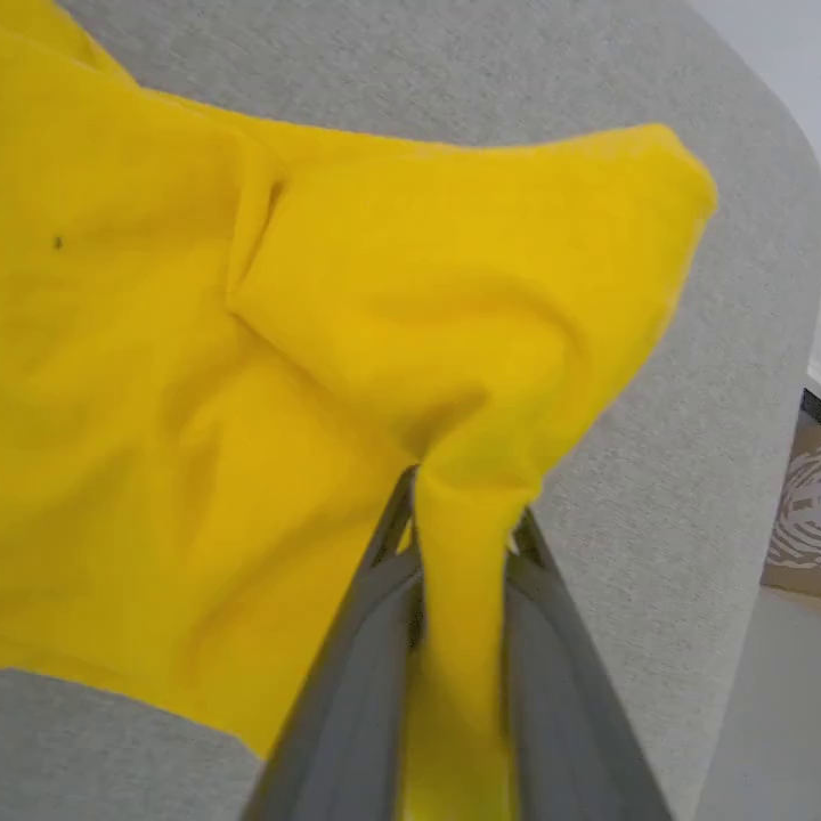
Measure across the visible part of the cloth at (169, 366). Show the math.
Real size ≈ 14.5 cm
Edges: (106, 687), (221, 110)
Size in pixels = √((221 − 106)² + (687 − 110)²) = 588 px
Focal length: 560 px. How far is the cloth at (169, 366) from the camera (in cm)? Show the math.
Depth = focal length × real size ÷ size in pixels = 560 × 14.5 ÷ 588 = 13.8 cm
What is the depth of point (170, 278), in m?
0.14
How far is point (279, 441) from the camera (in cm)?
14.1
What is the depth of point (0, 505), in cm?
11.7
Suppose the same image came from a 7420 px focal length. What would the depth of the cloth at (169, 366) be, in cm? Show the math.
Depth = focal length × real size ÷ size in pixels = 7420 × 14.5 ÷ 588 = 183.0 cm
